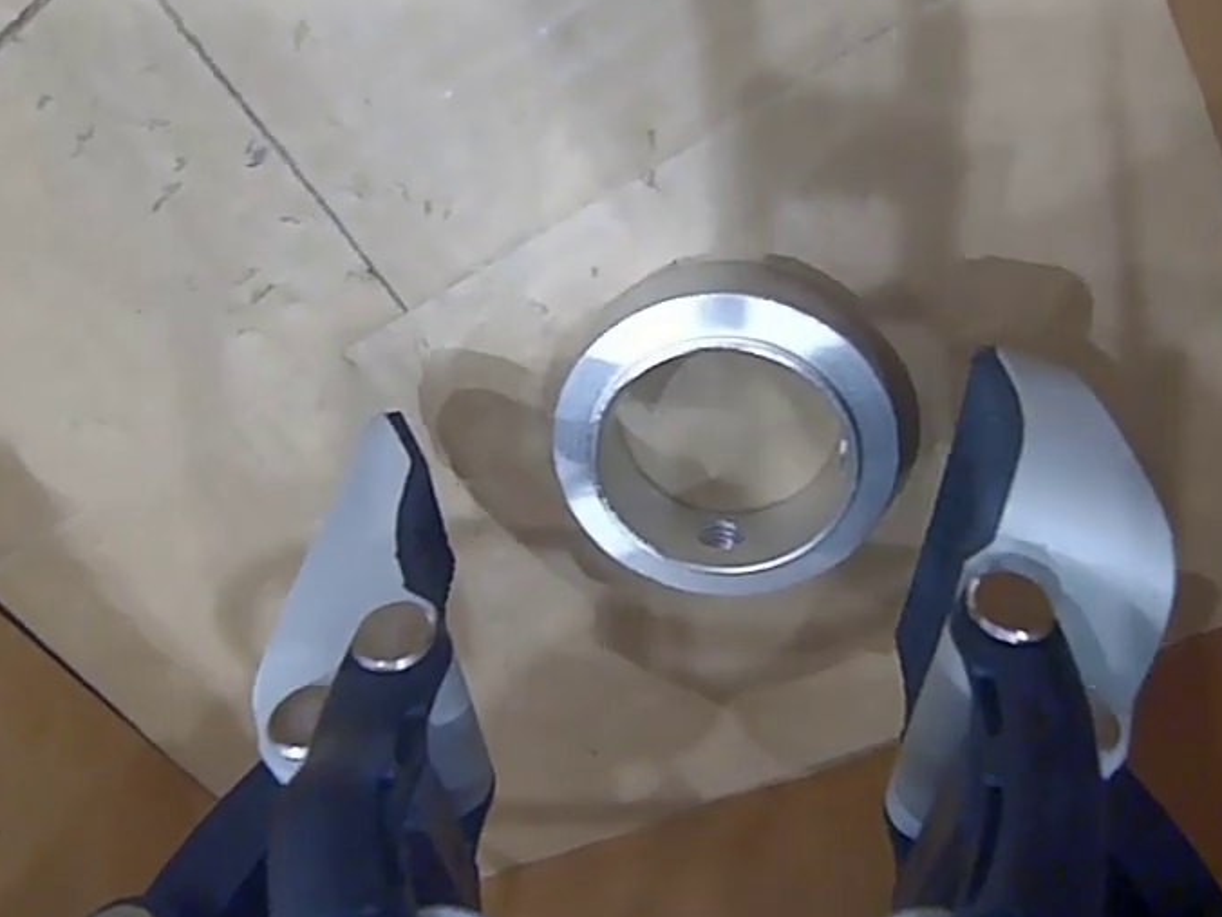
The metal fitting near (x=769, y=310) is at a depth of 4.8 in.
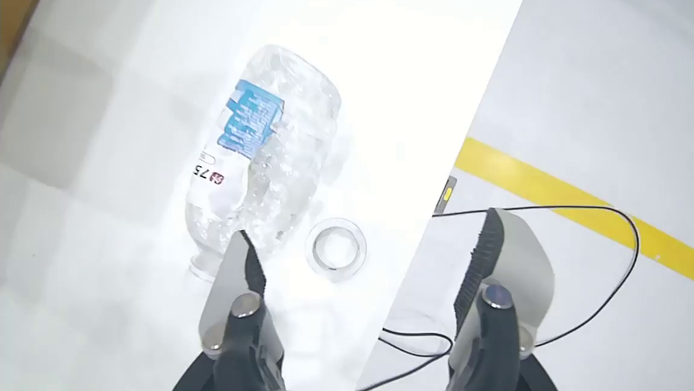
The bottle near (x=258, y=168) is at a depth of 7.7 in.
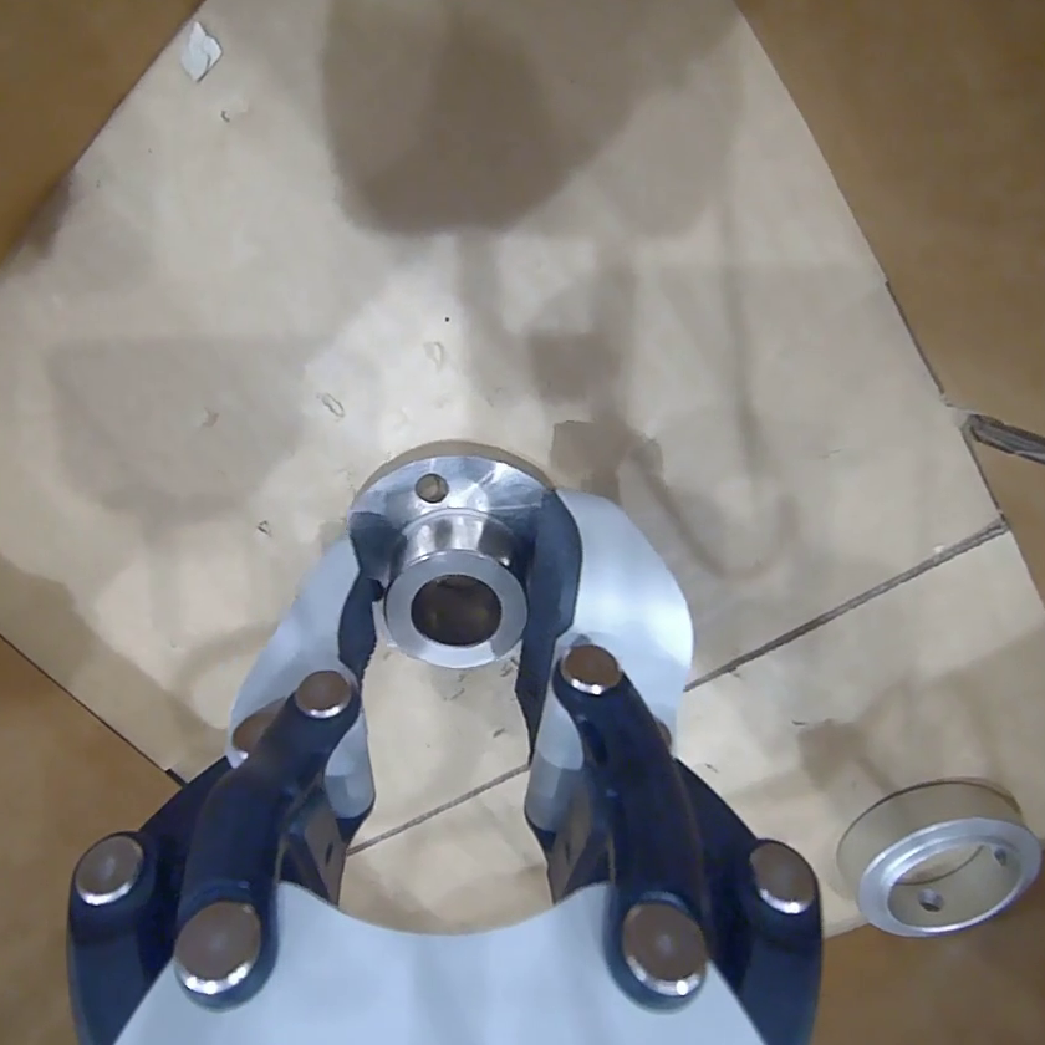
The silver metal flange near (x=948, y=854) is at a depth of 6.5 in.
